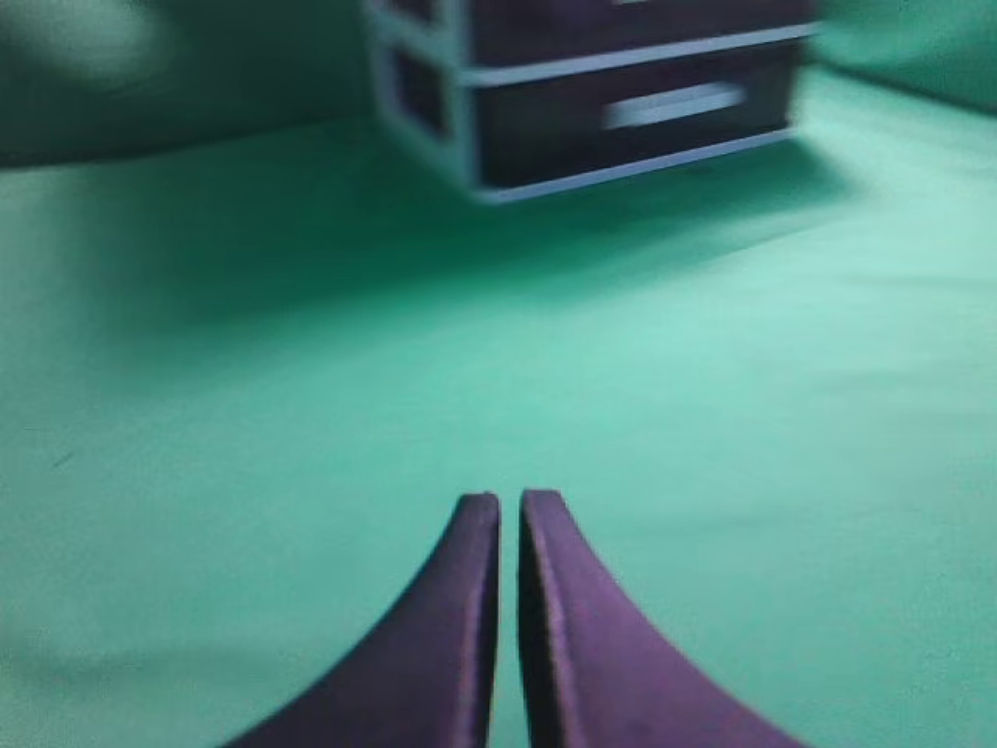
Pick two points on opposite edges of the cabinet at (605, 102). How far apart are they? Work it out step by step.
Physical size ~ 38.5 cm
Edge pixels: (376, 102), (790, 102)
Apparent size = 790 - 376 = 414 px
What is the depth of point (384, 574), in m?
0.309
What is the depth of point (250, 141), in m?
0.713
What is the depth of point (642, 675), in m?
0.071
